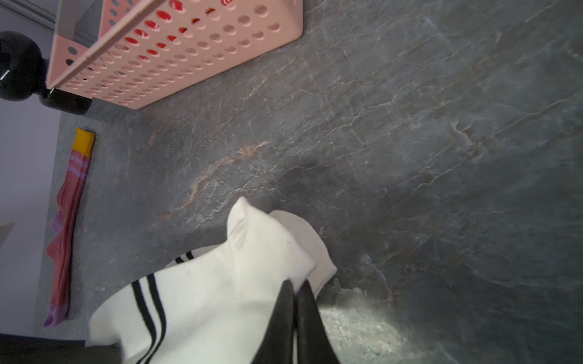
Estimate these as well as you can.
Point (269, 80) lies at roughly 7 in from the camera.
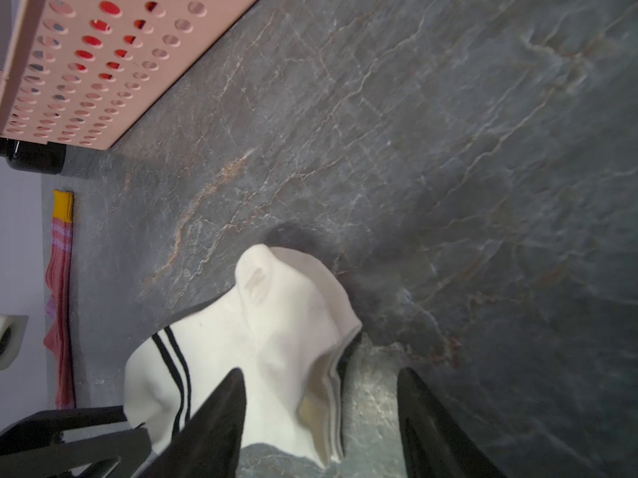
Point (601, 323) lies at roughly 3 in from the camera.
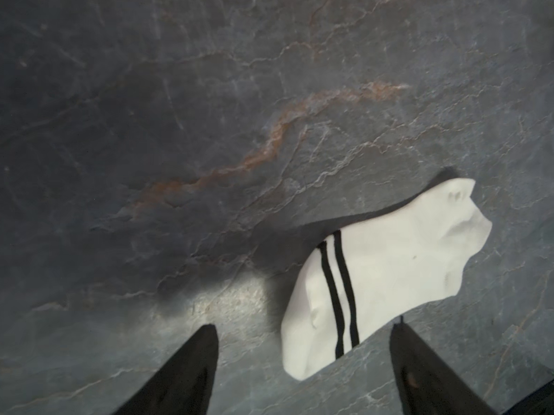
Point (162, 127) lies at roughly 5 in from the camera.
